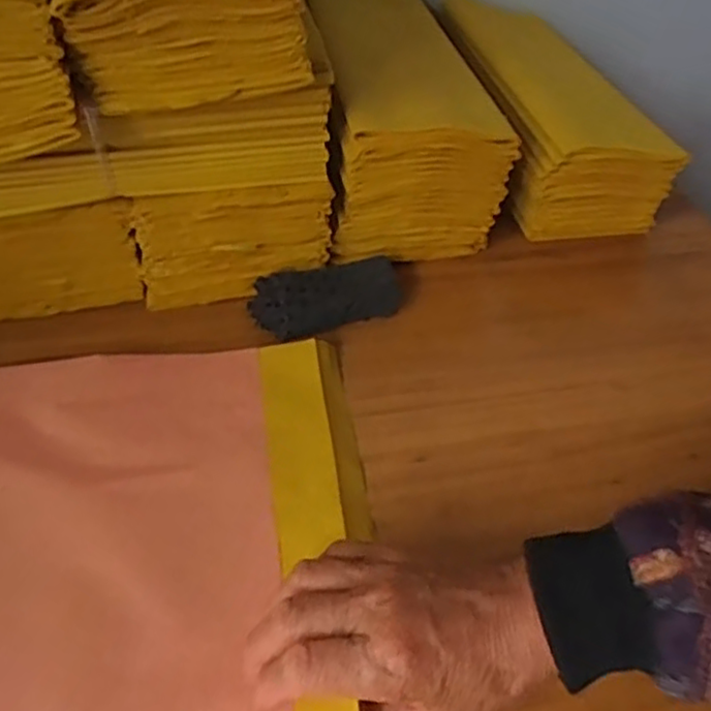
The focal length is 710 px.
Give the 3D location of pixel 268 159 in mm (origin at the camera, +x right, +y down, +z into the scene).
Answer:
(-63, -141, 506)

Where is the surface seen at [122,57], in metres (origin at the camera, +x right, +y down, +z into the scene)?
(-0.136, -0.175, 0.412)

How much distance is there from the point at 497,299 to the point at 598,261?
112 millimetres

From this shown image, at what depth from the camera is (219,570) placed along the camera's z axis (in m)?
0.388

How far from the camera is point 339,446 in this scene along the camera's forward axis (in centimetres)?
45.2

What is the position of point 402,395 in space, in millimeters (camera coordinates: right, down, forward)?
(33, 28, 495)

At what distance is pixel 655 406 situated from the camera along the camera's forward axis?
49.1 centimetres

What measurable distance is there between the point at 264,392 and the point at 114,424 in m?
0.095

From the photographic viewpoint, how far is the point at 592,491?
1.462 ft

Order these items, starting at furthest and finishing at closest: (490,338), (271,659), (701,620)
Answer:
1. (490,338)
2. (271,659)
3. (701,620)

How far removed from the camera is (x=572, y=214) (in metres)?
0.604

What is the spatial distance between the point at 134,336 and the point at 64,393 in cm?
8.4

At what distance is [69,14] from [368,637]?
354 millimetres

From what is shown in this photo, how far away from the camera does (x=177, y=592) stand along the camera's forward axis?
14.88 inches

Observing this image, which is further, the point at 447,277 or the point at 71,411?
the point at 447,277

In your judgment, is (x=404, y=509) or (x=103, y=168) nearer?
(x=404, y=509)

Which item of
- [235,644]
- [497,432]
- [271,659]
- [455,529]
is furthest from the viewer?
[497,432]

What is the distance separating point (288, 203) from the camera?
20.30 inches

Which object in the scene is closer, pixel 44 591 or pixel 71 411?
pixel 44 591

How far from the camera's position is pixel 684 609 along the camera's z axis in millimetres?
285

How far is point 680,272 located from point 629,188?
85 mm

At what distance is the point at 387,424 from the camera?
47.5cm

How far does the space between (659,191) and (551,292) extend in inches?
5.33
